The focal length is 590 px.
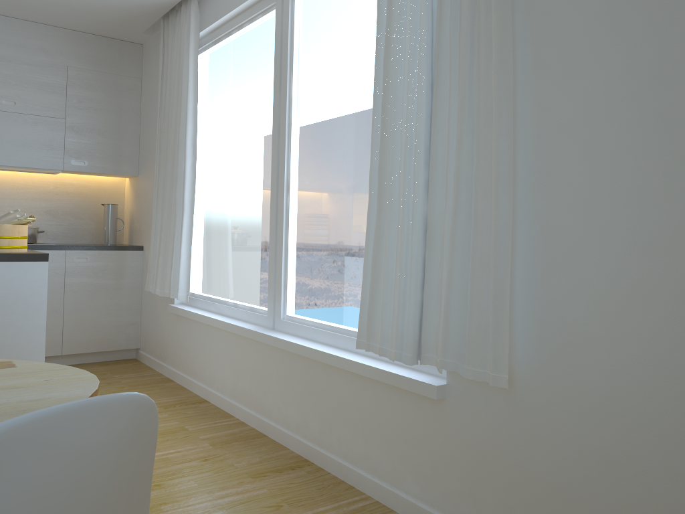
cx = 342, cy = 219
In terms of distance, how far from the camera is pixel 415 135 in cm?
215

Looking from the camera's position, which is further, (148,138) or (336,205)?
(148,138)

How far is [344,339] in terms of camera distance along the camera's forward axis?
2.73m

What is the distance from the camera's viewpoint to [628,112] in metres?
1.62

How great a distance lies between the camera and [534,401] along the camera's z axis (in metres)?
1.83

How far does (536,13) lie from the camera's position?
187cm

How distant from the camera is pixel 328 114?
2.96 m

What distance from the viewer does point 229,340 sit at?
11.7ft

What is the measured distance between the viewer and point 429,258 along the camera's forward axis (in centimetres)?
210

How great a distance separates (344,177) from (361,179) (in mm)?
132

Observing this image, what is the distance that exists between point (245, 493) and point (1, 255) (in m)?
1.58

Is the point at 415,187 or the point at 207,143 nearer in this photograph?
the point at 415,187

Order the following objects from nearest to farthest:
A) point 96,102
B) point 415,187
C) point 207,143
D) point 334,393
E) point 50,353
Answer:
point 415,187 < point 334,393 < point 207,143 < point 50,353 < point 96,102

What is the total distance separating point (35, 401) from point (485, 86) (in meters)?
1.56

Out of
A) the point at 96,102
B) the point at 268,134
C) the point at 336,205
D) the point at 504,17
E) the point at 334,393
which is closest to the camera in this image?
the point at 504,17

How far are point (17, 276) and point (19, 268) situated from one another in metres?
0.04

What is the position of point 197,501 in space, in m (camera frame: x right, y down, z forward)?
(-0.58, 1.12, 2.35)

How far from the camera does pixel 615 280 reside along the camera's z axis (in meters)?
1.63

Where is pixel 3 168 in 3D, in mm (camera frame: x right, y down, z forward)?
(-2705, -403, 4718)

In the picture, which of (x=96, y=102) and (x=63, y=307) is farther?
(x=96, y=102)

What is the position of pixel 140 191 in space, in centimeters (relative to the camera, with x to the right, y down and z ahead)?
(-174, -24, 508)

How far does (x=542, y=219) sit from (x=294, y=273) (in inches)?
64.1

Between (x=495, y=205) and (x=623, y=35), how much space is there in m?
0.60
